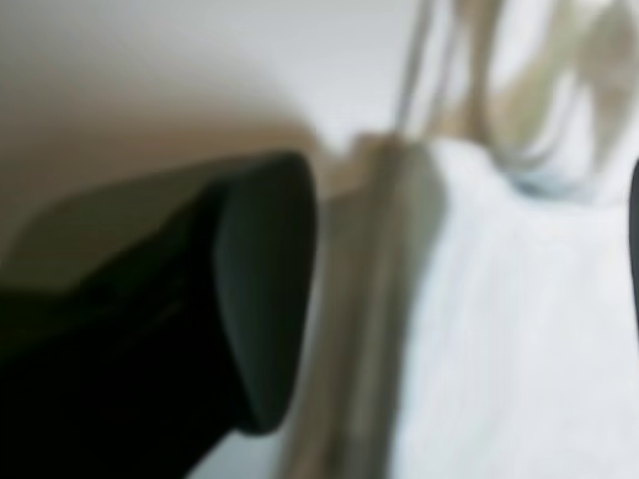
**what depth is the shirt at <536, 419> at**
Approximately 7.0 in

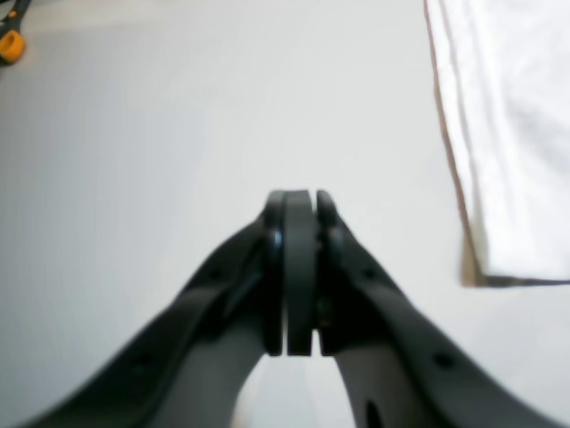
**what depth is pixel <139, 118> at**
Approximately 12.7 in

